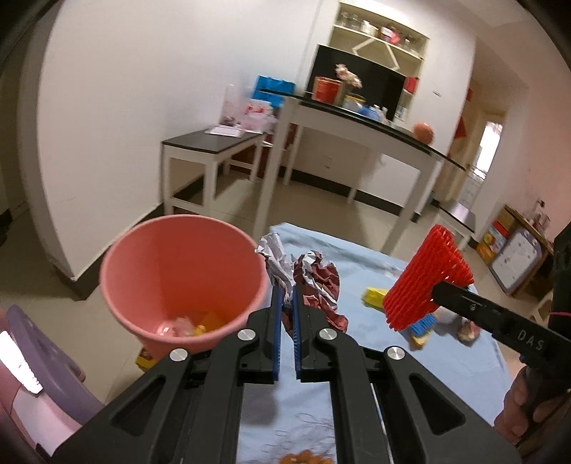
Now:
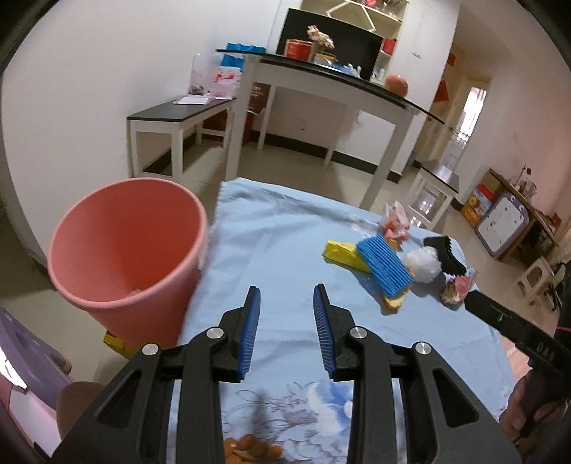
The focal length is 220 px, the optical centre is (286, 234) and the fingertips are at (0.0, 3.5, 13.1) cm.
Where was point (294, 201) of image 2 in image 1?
[336, 249]
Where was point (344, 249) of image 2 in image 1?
[381, 295]
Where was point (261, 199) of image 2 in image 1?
[307, 245]
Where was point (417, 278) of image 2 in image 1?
[439, 319]
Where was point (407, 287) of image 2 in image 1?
[430, 327]
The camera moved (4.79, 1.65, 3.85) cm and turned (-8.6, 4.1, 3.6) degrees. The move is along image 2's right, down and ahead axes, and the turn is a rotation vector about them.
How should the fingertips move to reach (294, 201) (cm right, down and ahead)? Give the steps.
In image 1: (336, 249)
Lens distortion: small
Corrected for the turn = (336, 249) rotated by (8.6, -4.1, -3.6) degrees = (320, 213)
Shift in x = 320 − 294 = 26 px
Pixels from centre = 320 − 286 = 34 px
Depth = (focal length × move right − pixels from centre × move ahead) / shift = (220 × 4.79 − 34 × 3.85) / 26 = (1053.8 − 130.9) / 26 = 922.9 / 26 = 35.5 cm
Right of the camera = (x − centre x) × depth / focal length = (294 − 286) × 35.5 / 220 = 1.3 cm
Down from the camera = (y − centre y) × depth / focal length = (201 − 234) × 35.5 / 220 = -5.3 cm
Offset = (right, down, depth) − fingertips = (1.3, -5.3, 35.5) − (0.0, 3.5, 13.1) = (1.3, -8.8, 22.4) cm
Is that point where the fingertips would close? no
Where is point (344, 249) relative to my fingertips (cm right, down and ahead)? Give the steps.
In image 1: (381, 295)
Lens distortion: too large to triangulate
Depth by eye ≈ 28.8 cm
Right of the camera ≈ 7.8 cm
Down from the camera ≈ 2.0 cm
Offset = (right, down, depth) − fingertips = (7.8, 2.0, 28.8) − (0.0, 3.5, 13.1) = (7.8, -1.5, 15.7) cm
Is that point where the fingertips would close? no
